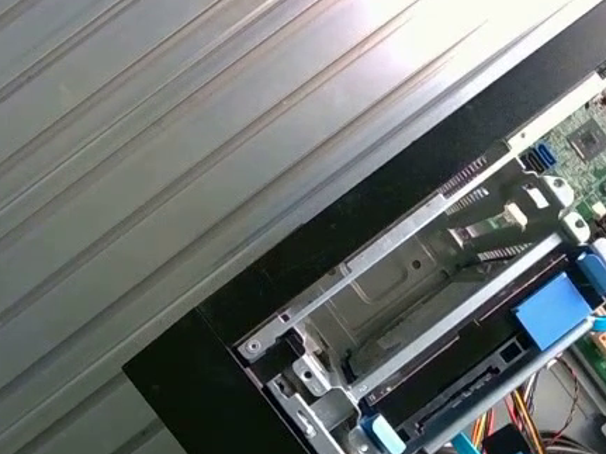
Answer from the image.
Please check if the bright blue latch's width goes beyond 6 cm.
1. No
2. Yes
1. No
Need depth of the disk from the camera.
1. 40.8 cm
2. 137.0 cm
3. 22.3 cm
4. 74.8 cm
3. 22.3 cm
